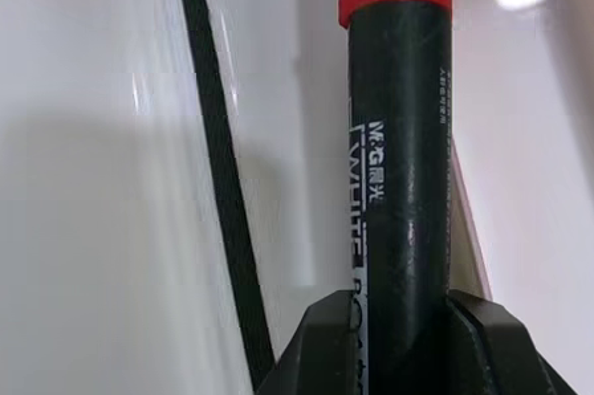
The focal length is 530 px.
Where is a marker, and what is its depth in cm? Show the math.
Pixel: (397, 4)
Edge pixels: (352, 246), (448, 246)
Apparent span = 448 − 352 = 96 px
Real span ≈ 1.7 cm
Depth = focal length × real span / apparent span = 530 × 1.7 / 96 = 9.4 cm
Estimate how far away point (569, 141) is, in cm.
11.5
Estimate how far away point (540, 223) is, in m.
0.116
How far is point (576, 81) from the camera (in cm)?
11.3
